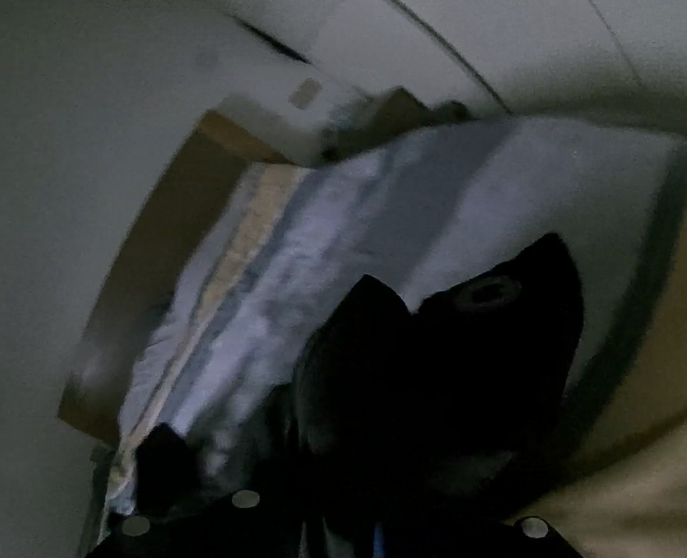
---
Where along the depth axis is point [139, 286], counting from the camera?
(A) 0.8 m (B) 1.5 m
(B) 1.5 m
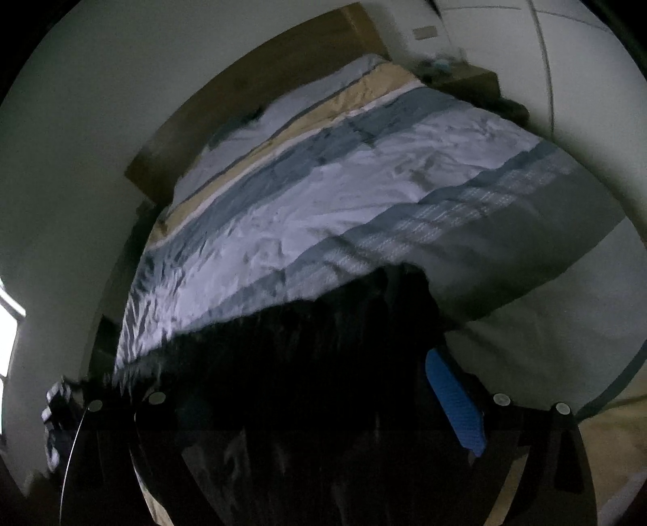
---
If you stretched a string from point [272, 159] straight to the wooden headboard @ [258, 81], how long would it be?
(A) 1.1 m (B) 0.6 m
(B) 0.6 m
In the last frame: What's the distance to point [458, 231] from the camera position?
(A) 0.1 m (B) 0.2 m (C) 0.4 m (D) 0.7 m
(C) 0.4 m
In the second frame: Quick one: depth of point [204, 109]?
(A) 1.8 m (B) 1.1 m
(B) 1.1 m
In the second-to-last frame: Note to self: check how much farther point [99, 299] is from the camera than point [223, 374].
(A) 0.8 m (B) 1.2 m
(A) 0.8 m
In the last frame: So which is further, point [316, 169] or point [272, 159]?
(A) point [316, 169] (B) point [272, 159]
(B) point [272, 159]
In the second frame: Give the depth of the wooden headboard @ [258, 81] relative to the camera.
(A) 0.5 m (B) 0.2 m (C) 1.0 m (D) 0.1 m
(C) 1.0 m
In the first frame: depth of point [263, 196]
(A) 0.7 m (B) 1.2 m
(B) 1.2 m
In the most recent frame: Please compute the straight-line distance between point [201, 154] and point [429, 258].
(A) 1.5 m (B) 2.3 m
(A) 1.5 m
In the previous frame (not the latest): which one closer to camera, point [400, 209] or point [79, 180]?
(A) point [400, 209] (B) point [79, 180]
(A) point [400, 209]
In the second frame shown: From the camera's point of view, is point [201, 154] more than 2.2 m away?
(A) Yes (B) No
(B) No
